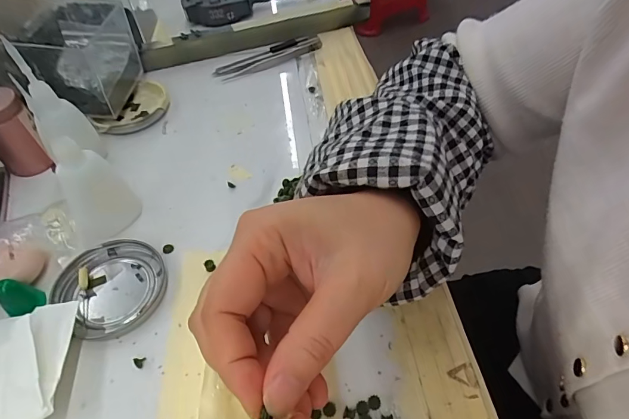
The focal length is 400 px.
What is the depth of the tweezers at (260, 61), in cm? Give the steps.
Edge pixels: (214, 77), (320, 38)
True size parallel to the image plane ≈ 13.0 cm
Size in pixels = sqrt((320 - 214)^2 + (77 - 38)^2) = 113 px
Depth = focal length * true size / size in pixels = 400 * 13.0 / 113 = 46.0 cm
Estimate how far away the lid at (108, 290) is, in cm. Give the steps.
Edge pixels: (50, 290), (166, 289)
True size parallel to the image plane ≈ 8.4 cm
Size in pixels = sqrt((166 - 50)^2 + (290 - 289)^2) = 116 px
Depth = focal length * true size / size in pixels = 400 * 8.4 / 116 = 29.0 cm
